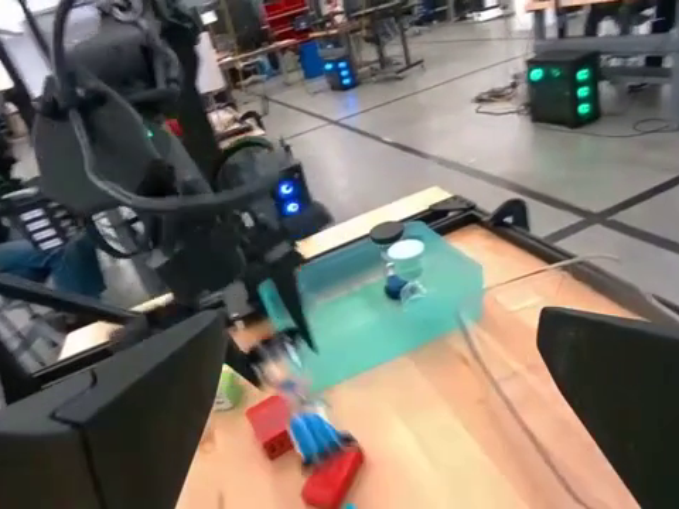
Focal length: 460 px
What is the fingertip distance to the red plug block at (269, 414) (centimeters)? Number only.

41.3

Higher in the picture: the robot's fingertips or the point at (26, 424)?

the robot's fingertips

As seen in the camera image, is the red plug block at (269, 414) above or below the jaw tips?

below

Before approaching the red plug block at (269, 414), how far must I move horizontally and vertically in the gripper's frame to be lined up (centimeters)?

9.0 to the left, 27.5 down

